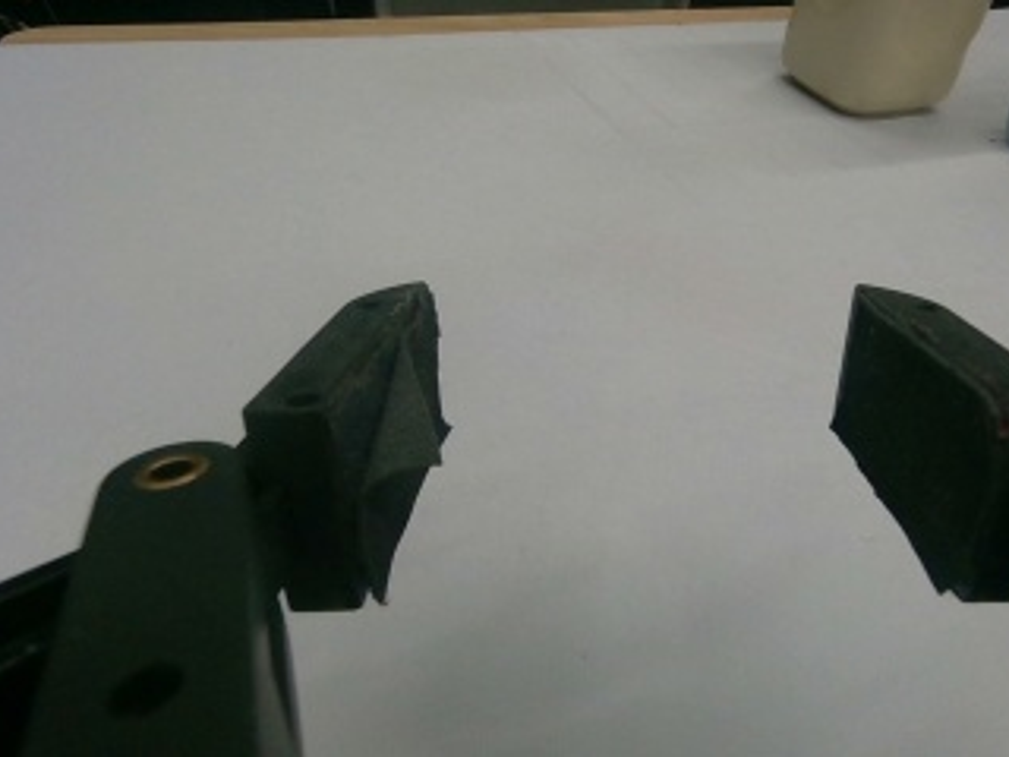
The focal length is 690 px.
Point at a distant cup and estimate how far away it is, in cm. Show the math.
Location: (884, 55)
Endpoints: (783, 58), (963, 58)
Apparent size = 963 - 783 = 180 px
True size ≈ 9.5 cm
Distance = focal length * true size / apparent size = 690 * 9.5 / 180 = 36.4 cm
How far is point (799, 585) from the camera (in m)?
0.160
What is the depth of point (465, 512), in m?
0.165
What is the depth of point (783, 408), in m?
0.203
